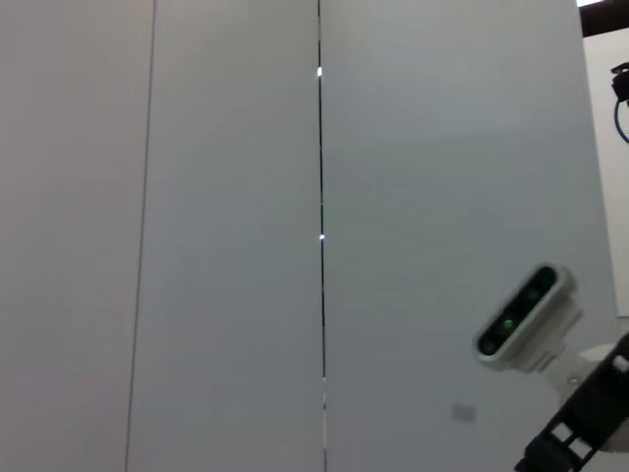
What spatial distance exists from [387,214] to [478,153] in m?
0.16

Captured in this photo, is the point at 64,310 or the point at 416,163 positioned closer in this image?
the point at 64,310

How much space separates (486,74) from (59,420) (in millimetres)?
744

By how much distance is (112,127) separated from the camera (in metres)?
0.54

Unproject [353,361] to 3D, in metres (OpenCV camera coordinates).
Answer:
(0.068, 0.184, 0.896)

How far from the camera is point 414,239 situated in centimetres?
89.6

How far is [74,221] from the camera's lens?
0.49 meters

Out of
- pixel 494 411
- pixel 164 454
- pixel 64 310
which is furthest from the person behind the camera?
pixel 494 411

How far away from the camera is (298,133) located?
2.936ft

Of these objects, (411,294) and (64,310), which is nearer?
(64,310)

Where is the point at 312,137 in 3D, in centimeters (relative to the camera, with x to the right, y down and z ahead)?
(0.6, -15.9, 93.8)

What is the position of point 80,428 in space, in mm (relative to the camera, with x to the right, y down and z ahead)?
(-177, 148, 470)

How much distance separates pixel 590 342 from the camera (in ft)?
2.60

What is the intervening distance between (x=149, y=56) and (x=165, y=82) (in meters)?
0.03

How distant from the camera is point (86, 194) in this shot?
0.50 meters

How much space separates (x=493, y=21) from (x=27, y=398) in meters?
0.81

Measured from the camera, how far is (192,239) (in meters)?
0.63

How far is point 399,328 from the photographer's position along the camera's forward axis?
88.0 cm

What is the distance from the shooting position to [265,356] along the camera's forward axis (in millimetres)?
741

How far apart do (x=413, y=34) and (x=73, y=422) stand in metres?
0.76

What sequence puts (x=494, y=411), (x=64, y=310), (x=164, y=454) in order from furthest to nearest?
(x=494, y=411), (x=164, y=454), (x=64, y=310)

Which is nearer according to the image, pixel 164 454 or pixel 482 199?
pixel 164 454

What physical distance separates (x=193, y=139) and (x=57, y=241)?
223 millimetres
